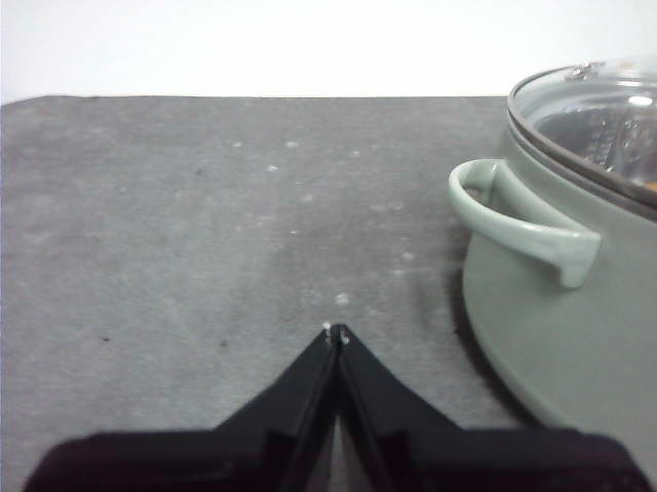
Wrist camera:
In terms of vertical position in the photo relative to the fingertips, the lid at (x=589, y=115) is further up.
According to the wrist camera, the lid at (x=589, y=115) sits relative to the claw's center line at 4.5 cm up.
